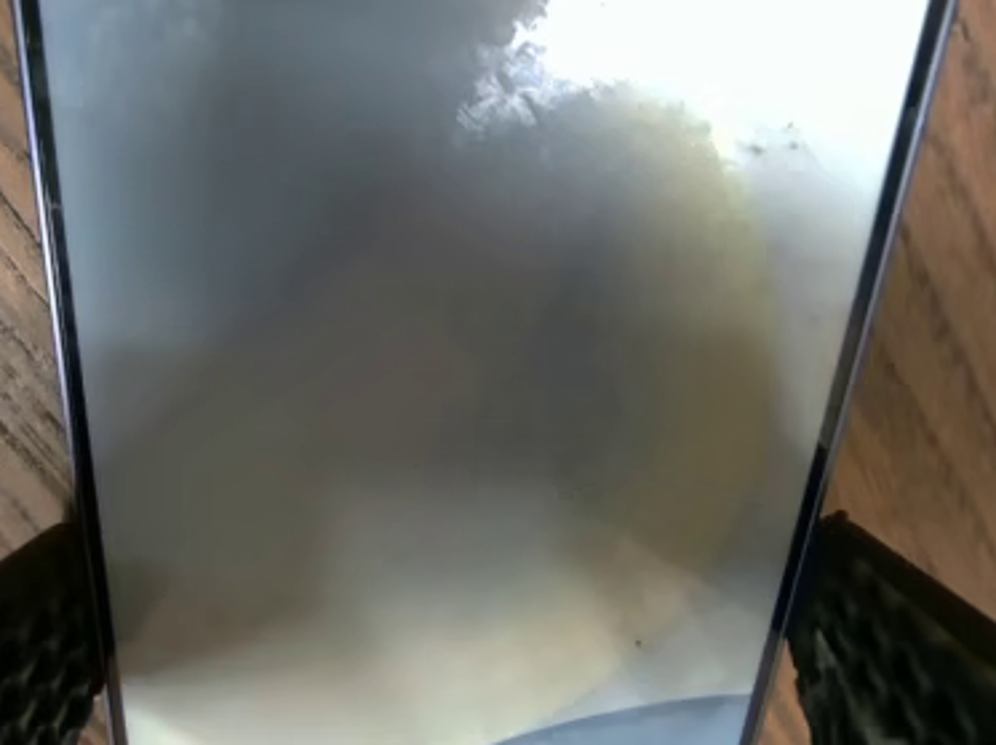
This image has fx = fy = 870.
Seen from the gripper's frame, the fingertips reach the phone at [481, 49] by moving 0.6 cm right, 5.6 cm up and 0.6 cm forward.
